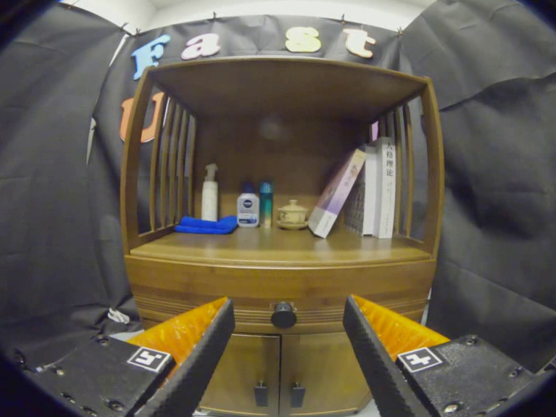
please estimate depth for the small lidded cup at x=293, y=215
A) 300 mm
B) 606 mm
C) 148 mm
B) 606 mm
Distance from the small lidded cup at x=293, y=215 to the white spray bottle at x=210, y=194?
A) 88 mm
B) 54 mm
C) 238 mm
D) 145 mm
C) 238 mm
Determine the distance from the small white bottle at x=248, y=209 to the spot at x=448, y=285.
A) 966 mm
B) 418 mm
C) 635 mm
A) 966 mm
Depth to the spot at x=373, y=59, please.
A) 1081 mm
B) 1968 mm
A) 1081 mm
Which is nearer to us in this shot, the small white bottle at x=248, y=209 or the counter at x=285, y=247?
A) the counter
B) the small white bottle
A) the counter
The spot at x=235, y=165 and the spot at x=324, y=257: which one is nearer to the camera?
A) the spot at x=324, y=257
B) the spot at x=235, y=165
A) the spot at x=324, y=257
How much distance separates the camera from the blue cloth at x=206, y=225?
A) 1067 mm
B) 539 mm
B) 539 mm
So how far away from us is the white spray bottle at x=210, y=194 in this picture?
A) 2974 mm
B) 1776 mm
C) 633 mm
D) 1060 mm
C) 633 mm
